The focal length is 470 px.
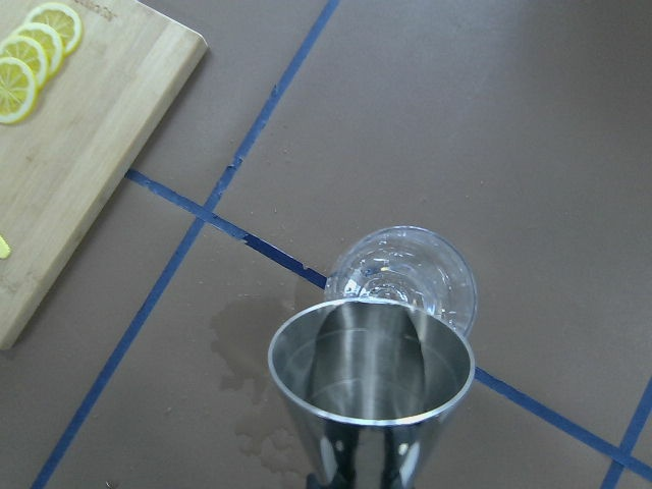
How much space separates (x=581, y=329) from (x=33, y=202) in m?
0.485

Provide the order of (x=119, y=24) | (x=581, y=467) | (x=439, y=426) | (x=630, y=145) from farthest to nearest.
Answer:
(x=119, y=24) > (x=630, y=145) > (x=581, y=467) > (x=439, y=426)

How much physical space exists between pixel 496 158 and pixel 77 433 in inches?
17.05

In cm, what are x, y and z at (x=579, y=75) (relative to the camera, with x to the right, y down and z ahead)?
(22.9, -15.5, 42.8)

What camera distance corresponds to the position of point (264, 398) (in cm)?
39.7

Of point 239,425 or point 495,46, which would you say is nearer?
point 239,425

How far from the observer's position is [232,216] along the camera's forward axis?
425 millimetres

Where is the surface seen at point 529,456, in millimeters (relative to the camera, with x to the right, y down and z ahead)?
(162, 167, 377)

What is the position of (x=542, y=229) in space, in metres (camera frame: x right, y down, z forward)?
(0.186, -0.015, 0.407)

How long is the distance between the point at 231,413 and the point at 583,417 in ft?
0.940

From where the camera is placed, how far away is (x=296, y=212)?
42.2 cm

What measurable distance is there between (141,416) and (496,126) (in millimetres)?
399

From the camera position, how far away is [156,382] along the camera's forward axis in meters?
0.404

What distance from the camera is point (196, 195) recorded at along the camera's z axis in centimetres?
43.0

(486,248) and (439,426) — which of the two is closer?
(439,426)

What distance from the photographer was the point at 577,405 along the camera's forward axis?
38.2 cm

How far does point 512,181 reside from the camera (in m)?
0.416

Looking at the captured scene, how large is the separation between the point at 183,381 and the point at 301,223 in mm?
168

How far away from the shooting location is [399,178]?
1.386 feet

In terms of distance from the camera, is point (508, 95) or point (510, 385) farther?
point (508, 95)

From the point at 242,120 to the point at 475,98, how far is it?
21.3 cm

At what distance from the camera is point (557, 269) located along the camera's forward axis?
1.316 ft

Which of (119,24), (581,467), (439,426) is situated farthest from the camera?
(119,24)
